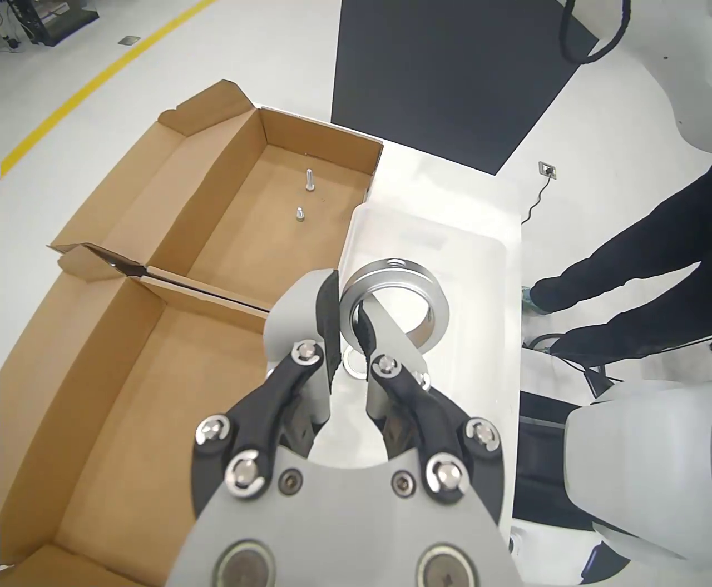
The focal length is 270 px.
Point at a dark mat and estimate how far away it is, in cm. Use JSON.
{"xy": [461, 77], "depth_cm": 83.1}
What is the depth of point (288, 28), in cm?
190.6
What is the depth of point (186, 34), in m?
1.718
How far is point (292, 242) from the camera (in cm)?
40.7
